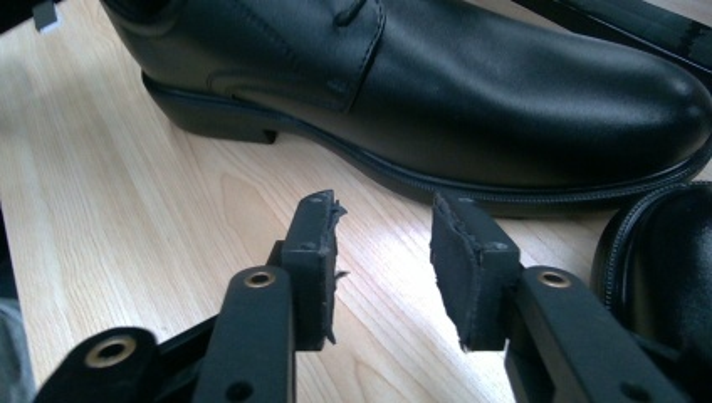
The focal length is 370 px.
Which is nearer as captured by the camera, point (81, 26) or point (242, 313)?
point (242, 313)

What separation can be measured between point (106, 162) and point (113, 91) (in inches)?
2.80

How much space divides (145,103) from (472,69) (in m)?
0.230

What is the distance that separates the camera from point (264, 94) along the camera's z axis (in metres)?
0.168

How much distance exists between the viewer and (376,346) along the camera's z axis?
0.151 metres

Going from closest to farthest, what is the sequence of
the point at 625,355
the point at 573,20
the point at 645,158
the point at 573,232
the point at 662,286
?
the point at 625,355 → the point at 662,286 → the point at 645,158 → the point at 573,232 → the point at 573,20

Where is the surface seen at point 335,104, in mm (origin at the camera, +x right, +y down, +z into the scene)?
(-9, -41, 154)

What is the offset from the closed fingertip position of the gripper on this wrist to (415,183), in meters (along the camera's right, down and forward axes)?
(0.019, -0.014, 0.054)

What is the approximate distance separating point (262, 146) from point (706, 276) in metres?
0.200

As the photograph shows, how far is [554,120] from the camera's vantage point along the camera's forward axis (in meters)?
0.136

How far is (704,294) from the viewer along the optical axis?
0.089 m

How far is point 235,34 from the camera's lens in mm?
150

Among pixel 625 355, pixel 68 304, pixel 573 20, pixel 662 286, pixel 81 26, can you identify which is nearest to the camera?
pixel 625 355

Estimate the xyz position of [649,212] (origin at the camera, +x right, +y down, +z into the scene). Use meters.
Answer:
(0.100, 0.004, 0.123)

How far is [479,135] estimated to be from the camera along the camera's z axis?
143 mm

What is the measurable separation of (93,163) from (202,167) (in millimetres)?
84

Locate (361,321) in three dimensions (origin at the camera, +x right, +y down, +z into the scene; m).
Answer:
(0.003, 0.052, 0.157)

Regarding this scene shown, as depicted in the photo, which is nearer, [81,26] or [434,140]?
[434,140]

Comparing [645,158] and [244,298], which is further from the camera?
[645,158]

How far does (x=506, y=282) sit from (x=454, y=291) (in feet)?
0.047

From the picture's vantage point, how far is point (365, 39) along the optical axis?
0.142m

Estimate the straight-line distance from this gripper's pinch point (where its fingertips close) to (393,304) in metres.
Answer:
0.060

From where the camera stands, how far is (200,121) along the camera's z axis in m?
0.211

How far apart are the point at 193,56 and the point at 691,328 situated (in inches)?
7.61

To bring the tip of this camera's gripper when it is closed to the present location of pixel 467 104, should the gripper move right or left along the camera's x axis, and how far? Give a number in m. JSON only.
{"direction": "right", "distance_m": 0.034}

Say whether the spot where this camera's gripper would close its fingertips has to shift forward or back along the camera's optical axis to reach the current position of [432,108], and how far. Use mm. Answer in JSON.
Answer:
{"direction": "forward", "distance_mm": 30}

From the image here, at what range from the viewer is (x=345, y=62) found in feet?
0.475
